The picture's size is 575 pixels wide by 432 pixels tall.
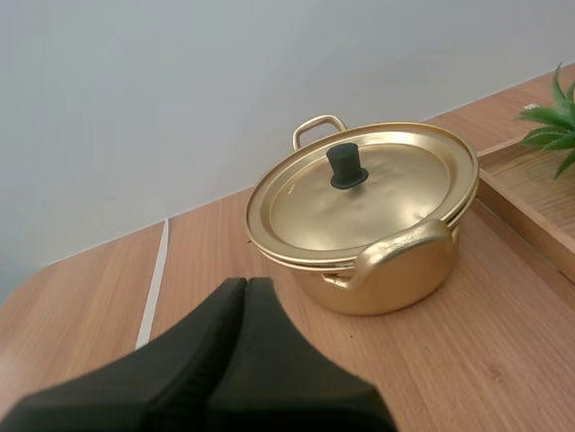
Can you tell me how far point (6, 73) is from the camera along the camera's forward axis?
1.288 ft

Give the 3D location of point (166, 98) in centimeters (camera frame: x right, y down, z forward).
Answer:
(-13.5, -13.1, 42.9)

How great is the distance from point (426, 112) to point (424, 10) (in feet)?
0.390

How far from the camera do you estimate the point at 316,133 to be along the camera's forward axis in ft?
1.566

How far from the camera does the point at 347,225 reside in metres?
0.245

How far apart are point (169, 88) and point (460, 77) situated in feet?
1.138

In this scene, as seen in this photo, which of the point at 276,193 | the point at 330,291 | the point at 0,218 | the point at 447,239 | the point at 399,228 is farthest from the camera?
the point at 0,218

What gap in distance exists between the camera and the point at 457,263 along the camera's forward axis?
0.284 metres

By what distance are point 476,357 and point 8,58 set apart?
488mm

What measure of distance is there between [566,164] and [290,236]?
23.1 centimetres

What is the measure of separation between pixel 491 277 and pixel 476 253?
27 millimetres

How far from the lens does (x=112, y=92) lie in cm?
41.7

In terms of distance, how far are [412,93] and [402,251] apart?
34.1 cm

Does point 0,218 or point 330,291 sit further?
point 0,218

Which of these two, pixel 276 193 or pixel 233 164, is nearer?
pixel 276 193

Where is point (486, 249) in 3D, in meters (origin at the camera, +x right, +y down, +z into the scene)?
(0.149, 0.025, 0.285)

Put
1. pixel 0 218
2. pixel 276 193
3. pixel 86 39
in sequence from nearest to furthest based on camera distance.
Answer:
pixel 276 193 < pixel 86 39 < pixel 0 218

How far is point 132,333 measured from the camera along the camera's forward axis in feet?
1.143

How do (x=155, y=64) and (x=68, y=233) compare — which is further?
(x=68, y=233)

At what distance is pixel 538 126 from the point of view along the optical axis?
1.267 ft

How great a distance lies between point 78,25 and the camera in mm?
379

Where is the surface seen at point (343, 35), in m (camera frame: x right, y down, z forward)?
(0.062, -0.200, 0.420)

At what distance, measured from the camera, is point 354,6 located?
1.331ft
